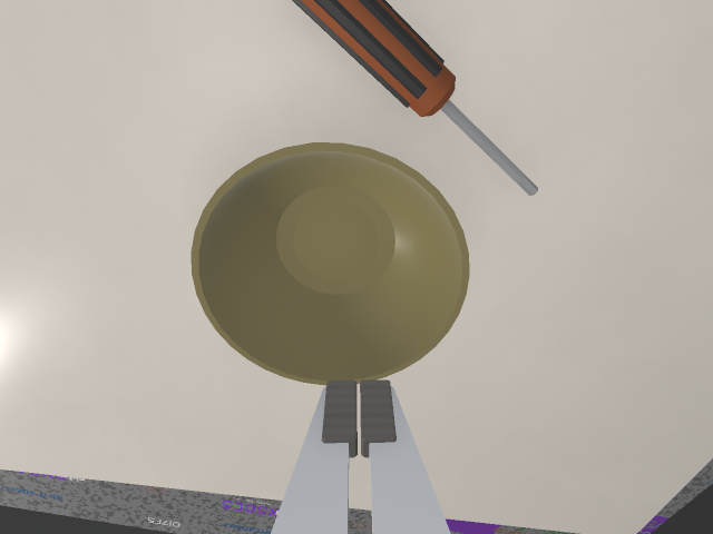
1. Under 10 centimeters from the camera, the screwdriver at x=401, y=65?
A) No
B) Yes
A
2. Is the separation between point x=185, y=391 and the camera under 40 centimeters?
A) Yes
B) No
A
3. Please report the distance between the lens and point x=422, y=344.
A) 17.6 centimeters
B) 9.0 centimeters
A
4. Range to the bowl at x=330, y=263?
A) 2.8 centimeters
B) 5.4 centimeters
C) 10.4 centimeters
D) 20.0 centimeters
D
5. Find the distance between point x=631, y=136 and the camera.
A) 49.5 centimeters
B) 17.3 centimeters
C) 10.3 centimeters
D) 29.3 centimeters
B
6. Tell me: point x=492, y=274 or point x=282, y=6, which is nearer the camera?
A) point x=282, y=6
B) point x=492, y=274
A
